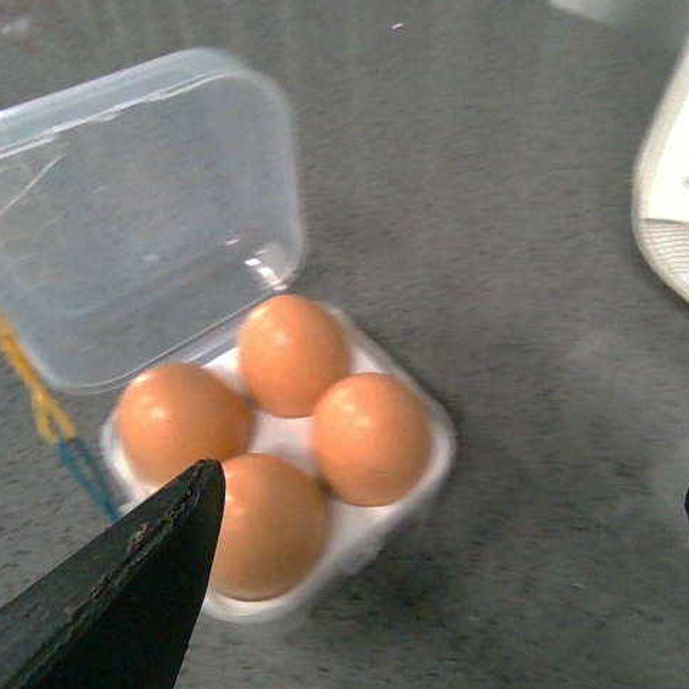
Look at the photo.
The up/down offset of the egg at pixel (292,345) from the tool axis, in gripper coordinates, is 0.032 m down.
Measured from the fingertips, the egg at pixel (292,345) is 0.120 m away.
